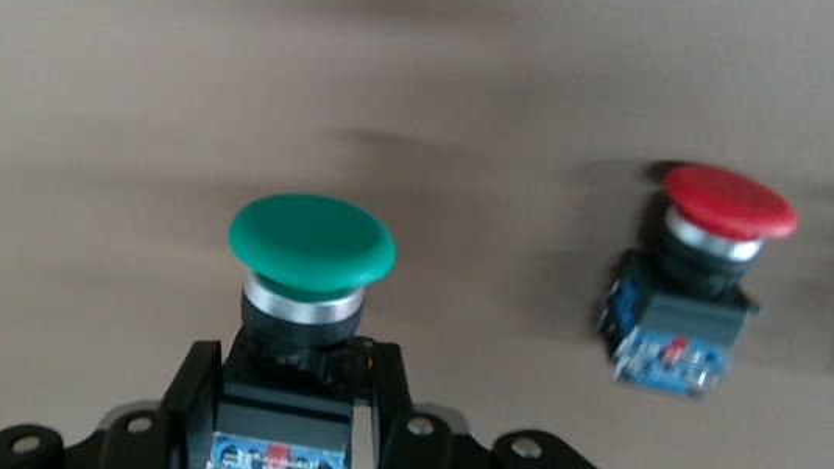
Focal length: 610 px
If I nudge the green-capped button seen at <312, 243> closer to the red-capped button seen at <717, 200>, which way does it travel in the photo, left or right?
Options: right | left
Answer: right
Should I tell a person facing the camera to turn to their left from the red-capped button seen at <717, 200> to find the green-capped button seen at <312, 243>?
Options: no | yes
Answer: no
